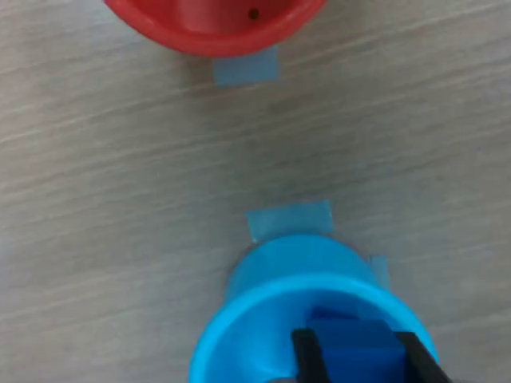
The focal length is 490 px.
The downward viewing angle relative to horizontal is 76°.
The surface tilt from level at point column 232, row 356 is 77°.
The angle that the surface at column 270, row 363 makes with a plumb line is 72°.
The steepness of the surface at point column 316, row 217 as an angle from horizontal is 1°.
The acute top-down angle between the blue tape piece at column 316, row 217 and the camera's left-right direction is 8°.
